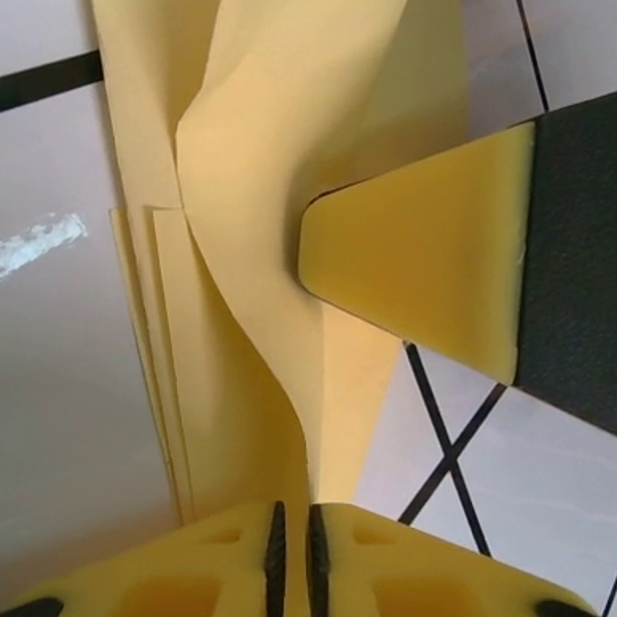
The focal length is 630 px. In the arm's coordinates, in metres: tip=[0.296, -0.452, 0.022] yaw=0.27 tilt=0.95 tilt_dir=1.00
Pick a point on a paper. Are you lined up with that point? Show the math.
Paper: pixel (284, 55)
Where the gripper would land if lowered straight down: (250, 519)
Error right in the picture ≈ -0.001 m
Error up in the picture ≈ 0.074 m
Picture right, in the arm's axes = (cos(yaw), sin(yaw)) = (cos(0.27), sin(0.27)) = (0.964, 0.267)
Picture up, in the arm's axes = (-sin(yaw), cos(yaw)) = (-0.267, 0.964)
Move = error right × picture right + error up × picture up = -0.001 × (0.964, 0.267) + 0.074 × (-0.267, 0.964) = (-0.021, 0.071) m
New position = tip + move = (0.296, -0.452) + (-0.021, 0.071) = (0.275, -0.381) m
Length of the move = √((-0.021)² + 0.071²) = 0.074 m
Lined up (within 0.02 m)? 0.074 ≥ 0.02, so no
